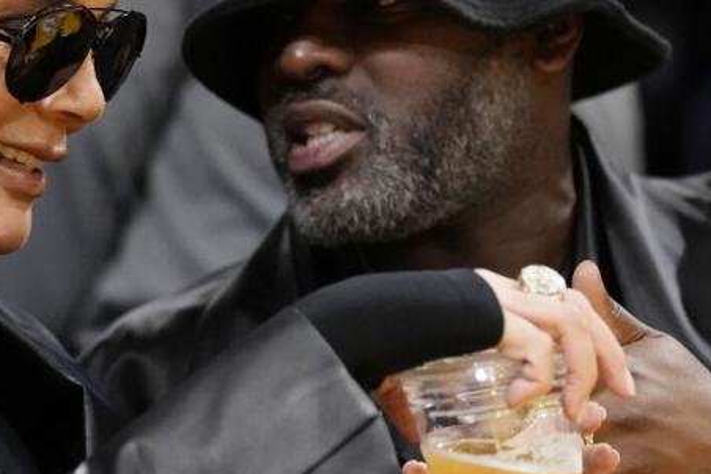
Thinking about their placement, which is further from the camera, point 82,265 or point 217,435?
point 82,265

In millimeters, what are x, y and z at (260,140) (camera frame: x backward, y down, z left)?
(-7330, -148, 146)

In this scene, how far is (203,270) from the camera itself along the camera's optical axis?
720 centimetres

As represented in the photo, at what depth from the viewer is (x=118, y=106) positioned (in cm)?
724

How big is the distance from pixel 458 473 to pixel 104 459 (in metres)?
0.37

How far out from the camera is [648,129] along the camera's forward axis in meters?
19.1

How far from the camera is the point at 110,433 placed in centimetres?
523

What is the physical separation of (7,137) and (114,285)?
245 cm

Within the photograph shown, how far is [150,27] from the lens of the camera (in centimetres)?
728

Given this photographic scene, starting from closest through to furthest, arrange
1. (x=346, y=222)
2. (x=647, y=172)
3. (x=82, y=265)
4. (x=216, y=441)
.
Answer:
(x=216, y=441) < (x=346, y=222) < (x=82, y=265) < (x=647, y=172)

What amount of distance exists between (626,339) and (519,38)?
3.39ft

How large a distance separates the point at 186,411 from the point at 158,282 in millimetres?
3264

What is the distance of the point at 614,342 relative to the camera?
4.35 metres

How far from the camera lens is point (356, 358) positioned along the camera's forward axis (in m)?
4.01

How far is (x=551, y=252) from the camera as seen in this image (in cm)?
615

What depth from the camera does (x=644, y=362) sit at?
5.06m

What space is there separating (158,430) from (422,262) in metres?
2.17

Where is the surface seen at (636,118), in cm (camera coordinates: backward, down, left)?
(-873, -22, -51)

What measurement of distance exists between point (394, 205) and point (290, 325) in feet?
6.09

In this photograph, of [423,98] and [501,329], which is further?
[423,98]

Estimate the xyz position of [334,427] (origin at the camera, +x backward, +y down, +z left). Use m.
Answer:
(-3.94, 0.16, 0.02)

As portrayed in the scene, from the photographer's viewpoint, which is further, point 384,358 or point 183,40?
point 183,40

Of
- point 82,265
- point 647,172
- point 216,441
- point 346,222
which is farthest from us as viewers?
point 647,172
